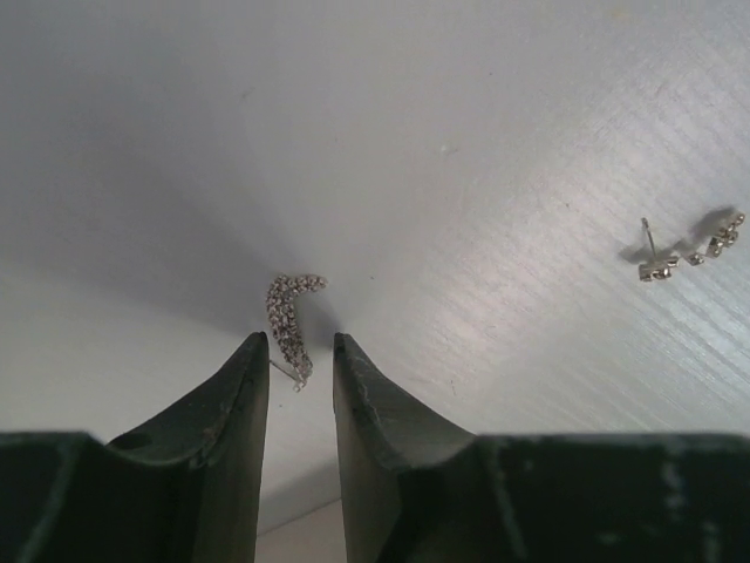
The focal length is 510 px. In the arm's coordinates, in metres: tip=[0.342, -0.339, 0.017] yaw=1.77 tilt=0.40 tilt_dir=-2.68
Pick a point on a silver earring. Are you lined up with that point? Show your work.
Silver earring: at (655, 270)
Spot straight below the gripper: (301, 335)
Offset right in the picture: about 0.092 m
Offset up in the picture: about 0.027 m
Picture right, in the arm's axes = (cos(yaw), sin(yaw)) = (cos(1.77), sin(1.77)) = (-0.198, 0.980)
Picture up, in the arm's axes = (-sin(yaw), cos(yaw)) = (-0.980, -0.198)
Move = offset right * picture right + offset up * picture up = 0.092 * (-0.198, 0.980) + 0.027 * (-0.980, -0.198) = (-0.045, 0.085) m
New position = tip + move = (0.342, -0.339) + (-0.045, 0.085) = (0.297, -0.254) m
Distance to move = sqrt((-0.045)^2 + 0.085^2) = 0.096 m
Lined up (within 0.02 m)? 0.096 >= 0.02, so no
